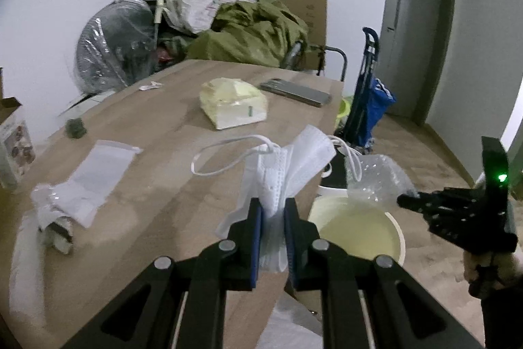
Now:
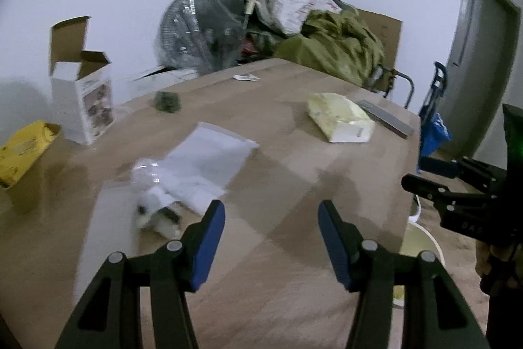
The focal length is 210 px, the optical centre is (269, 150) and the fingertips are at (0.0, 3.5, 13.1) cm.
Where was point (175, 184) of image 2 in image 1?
[66, 202]
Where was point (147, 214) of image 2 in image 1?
[43, 232]
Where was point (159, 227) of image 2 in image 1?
[55, 243]
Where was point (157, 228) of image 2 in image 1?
[54, 244]
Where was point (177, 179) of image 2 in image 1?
[68, 197]
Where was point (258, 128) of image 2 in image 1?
[150, 133]
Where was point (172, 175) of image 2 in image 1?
[64, 195]
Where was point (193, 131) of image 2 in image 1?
[90, 151]
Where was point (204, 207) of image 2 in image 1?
[85, 218]
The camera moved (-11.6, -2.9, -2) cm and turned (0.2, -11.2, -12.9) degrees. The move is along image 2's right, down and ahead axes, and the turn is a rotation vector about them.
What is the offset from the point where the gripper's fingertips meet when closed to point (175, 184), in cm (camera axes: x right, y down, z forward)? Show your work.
Match in image 1: (66, 202)
Lens distortion: too large to triangulate
Estimated depth ≈ 23.9 cm
Right of the camera ≈ -11.6 cm
Down from the camera ≈ 4.2 cm
Offset = (right, down, depth) − fingertips = (-11.6, 4.2, 23.9) − (0.0, 3.5, 13.1) = (-11.6, 0.7, 10.8) cm
Between the fingers? no
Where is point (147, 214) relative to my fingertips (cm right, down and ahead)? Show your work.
Match in image 1: (43, 232)
Lens distortion: too large to triangulate
Estimated depth ≈ 17.9 cm
Right of the camera ≈ -12.3 cm
Down from the camera ≈ 6.4 cm
Offset = (right, down, depth) − fingertips = (-12.3, 6.4, 17.9) − (0.0, 3.5, 13.1) = (-12.3, 2.9, 4.8) cm
Between the fingers? no
